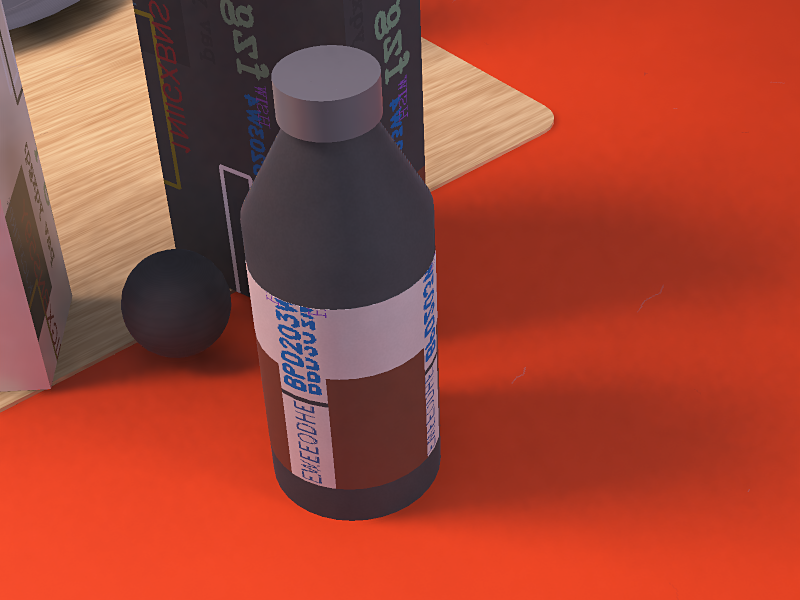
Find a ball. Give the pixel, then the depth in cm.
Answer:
(176, 303), 49.4 cm

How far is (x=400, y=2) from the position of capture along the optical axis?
17.93 inches

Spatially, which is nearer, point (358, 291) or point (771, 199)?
point (358, 291)

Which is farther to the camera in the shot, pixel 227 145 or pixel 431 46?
pixel 431 46

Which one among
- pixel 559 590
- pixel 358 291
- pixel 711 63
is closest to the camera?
pixel 358 291

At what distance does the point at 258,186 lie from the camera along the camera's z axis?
402 mm

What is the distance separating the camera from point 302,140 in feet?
1.264

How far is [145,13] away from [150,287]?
0.095 m

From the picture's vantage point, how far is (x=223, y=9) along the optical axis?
1.517ft

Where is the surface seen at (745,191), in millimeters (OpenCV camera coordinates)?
(145, -46, 591)

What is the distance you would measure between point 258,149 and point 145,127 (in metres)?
0.169

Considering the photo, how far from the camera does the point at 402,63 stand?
1.540ft

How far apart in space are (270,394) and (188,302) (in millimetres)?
70

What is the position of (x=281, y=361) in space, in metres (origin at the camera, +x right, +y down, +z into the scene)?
(-0.036, 0.019, 0.423)

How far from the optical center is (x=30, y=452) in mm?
488

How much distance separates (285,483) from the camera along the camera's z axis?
0.463m

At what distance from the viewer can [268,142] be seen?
0.486 meters
